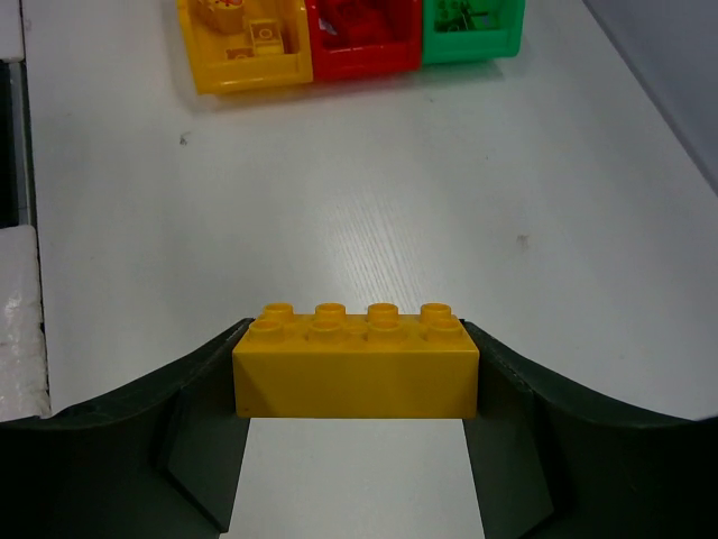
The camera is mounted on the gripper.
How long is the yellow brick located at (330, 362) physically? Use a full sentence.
Judging from the image, the yellow brick located at (330, 362) is about 6.3 cm long.

